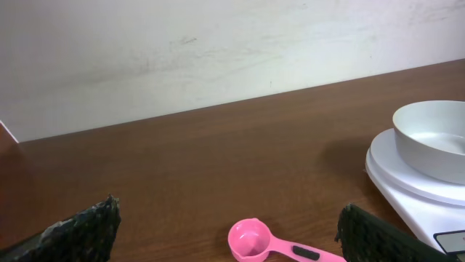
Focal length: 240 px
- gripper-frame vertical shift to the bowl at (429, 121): 51 mm down
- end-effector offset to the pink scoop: 23 mm to the right; 157 mm down; 114 mm forward
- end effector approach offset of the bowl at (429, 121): 213 mm
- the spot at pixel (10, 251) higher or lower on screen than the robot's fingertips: lower
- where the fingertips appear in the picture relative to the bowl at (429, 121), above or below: below
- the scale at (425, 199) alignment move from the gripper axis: 207 mm to the right; 103 mm down
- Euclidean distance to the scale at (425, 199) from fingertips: 261 mm
